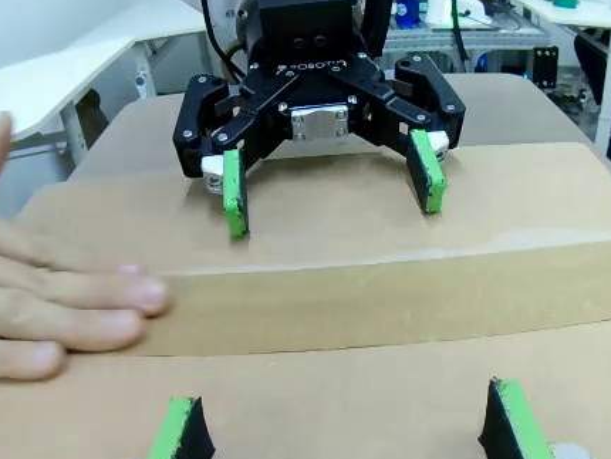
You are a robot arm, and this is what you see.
Prompt: checking depth order, the point at 192,347 or the point at 269,85 nearer the camera?
Response: I'd say the point at 192,347.

Prompt: What is the range offset of the point at 402,284 behind the point at 192,368?
Response: I'd say 2.9 cm.

Prompt: What is the direct line distance between the point at 402,284 and the point at 144,115?
Response: Looks like 58.5 cm.

Prompt: distance from camera to the point at 144,115?
Response: Close to 68.8 cm.

Prompt: So how far away from us is the point at 357,310 in this picture?
Response: Approximately 19.2 cm.

Prompt: Depth estimate for the point at 97,300, please.
Response: The depth is 19.7 cm.

